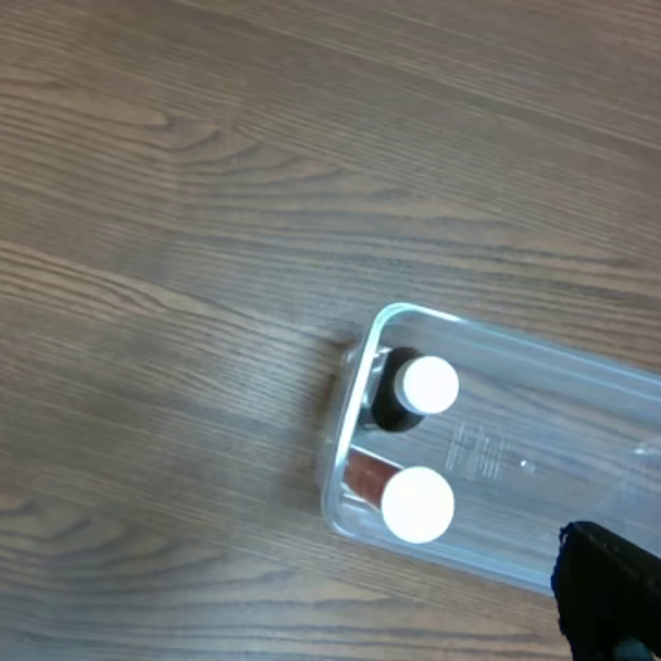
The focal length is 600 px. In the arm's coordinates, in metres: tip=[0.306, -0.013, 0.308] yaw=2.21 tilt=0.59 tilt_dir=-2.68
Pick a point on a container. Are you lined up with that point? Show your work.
Container: at (570, 439)
Spot straight below the gripper: (212, 439)
Offset right in the picture ≈ 0.259 m
Offset up in the picture ≈ 0.000 m
Picture right, in the arm's axes = (cos(yaw), sin(yaw)) = (cos(2.21), sin(2.21)) = (-0.597, 0.803)
Picture up, in the arm's axes = (-sin(yaw), cos(yaw)) = (-0.803, -0.597)
Move = offset right * picture right + offset up * picture up = 0.259 * (-0.597, 0.803) + 0.000 * (-0.803, -0.597) = (-0.155, 0.208) m
New position = tip + move = (0.306, -0.013) + (-0.155, 0.208) = (0.151, 0.195) m
Distance to move = sqrt((-0.155)^2 + 0.208^2) = 0.259 m
Lined up (within 0.02 m)? 0.259 >= 0.02, so no
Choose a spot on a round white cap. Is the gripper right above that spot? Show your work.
Round white cap: at (419, 494)
Spot straight below the gripper: (212, 439)
Offset right in the picture ≈ 0.091 m
Offset up in the picture ≈ -0.018 m
Picture right, in the arm's axes = (cos(yaw), sin(yaw)) = (cos(2.21), sin(2.21)) = (-0.597, 0.803)
Picture up, in the arm's axes = (-sin(yaw), cos(yaw)) = (-0.803, -0.597)
Move = offset right * picture right + offset up * picture up = 0.091 * (-0.597, 0.803) + (-0.018) * (-0.803, -0.597) = (-0.040, 0.084) m
New position = tip + move = (0.306, -0.013) + (-0.040, 0.084) = (0.266, 0.071) m
Distance to move = sqrt((-0.040)^2 + 0.084^2) = 0.093 m
Lined up (within 0.02 m)? 0.093 >= 0.02, so no
